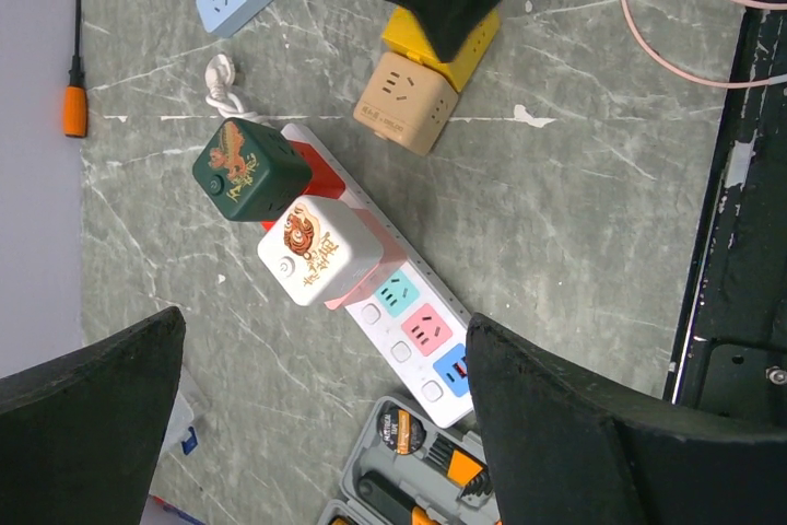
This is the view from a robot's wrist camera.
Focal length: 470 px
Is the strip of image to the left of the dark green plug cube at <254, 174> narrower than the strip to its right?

Yes.

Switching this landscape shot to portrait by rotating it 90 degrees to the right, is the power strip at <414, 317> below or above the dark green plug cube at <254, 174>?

Below.

